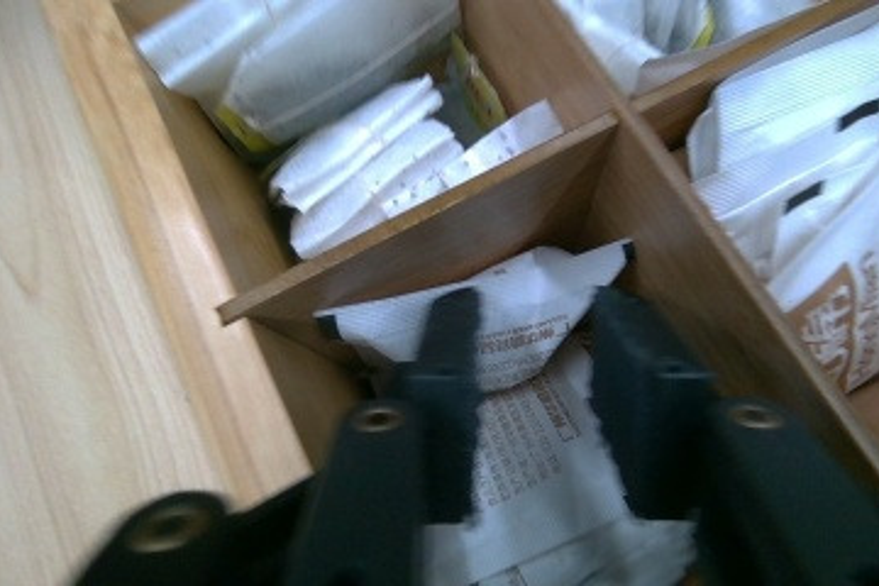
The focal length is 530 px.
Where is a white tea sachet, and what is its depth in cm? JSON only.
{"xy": [513, 323], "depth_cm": 9.5}
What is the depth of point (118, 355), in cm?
15.6
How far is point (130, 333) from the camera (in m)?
0.158
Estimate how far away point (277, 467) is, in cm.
7.4
